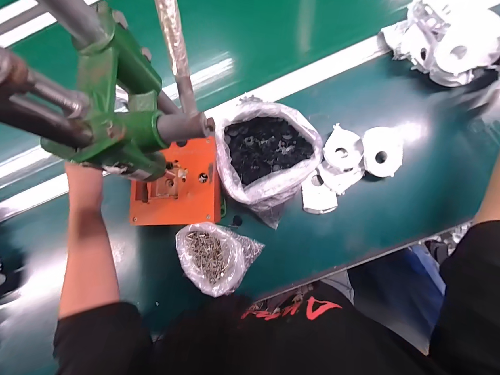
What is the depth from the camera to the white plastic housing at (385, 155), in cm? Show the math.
Opposite edges: (382, 126), (382, 178)
Actual span parallel to the image plane ≈ 9.2 cm
Span in the image = 178 − 126 = 52 px
Focal length ≈ 210 px
Distance = focal length × actual span / span in the image = 210 × 9.2 / 52 = 37.2 cm
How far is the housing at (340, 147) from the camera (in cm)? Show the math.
Opposite edges: (326, 140), (361, 160)
Actual span parallel to the image plane ≈ 7.4 cm
Span in the image = √((361 − 326)² + (160 − 140)²) = 40 px
Distance = focal length × actual span / span in the image = 210 × 7.4 / 40 = 38.9 cm
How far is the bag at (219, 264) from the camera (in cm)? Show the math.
Opposite edges: (175, 237), (246, 271)
Actual span parallel to the image plane ≈ 13.6 cm
Span in the image = √((246 − 175)² + (271 − 237)²) = 79 px
Distance = focal length × actual span / span in the image = 210 × 13.6 / 79 = 36.2 cm
